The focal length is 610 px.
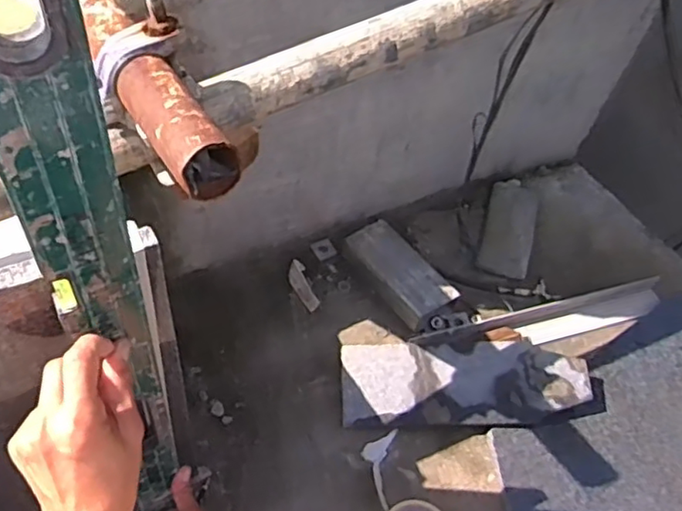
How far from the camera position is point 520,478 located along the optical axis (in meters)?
0.883

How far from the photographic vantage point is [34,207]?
32.8 centimetres

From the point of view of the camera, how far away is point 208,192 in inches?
17.27

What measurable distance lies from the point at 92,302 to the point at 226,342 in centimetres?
59.2

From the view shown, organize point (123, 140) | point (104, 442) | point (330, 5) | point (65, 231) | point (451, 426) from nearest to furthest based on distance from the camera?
point (65, 231), point (104, 442), point (123, 140), point (330, 5), point (451, 426)

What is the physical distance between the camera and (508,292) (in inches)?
44.77

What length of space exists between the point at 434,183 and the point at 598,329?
393mm

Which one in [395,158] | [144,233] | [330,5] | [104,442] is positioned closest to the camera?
[104,442]

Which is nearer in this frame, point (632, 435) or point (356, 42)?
point (356, 42)

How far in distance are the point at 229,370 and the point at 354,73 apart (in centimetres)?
52.7

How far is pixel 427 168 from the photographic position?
116.6cm

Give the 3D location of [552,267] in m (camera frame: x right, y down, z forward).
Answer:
(0.390, 0.025, 1.177)

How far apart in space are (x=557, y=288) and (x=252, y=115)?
0.769m

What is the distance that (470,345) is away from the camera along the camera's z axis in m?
0.967

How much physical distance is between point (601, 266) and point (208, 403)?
79.0cm

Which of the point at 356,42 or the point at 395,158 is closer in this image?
the point at 356,42

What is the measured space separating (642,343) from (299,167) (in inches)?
25.74

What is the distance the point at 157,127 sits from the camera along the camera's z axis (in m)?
0.439

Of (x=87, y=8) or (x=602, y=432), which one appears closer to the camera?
(x=87, y=8)

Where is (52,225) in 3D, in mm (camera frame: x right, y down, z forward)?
(-167, -18, 344)

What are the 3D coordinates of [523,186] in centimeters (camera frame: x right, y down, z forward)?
(37.6, -14.0, 133.1)

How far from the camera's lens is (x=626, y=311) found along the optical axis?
3.691 feet

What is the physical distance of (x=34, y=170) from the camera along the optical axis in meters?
0.312
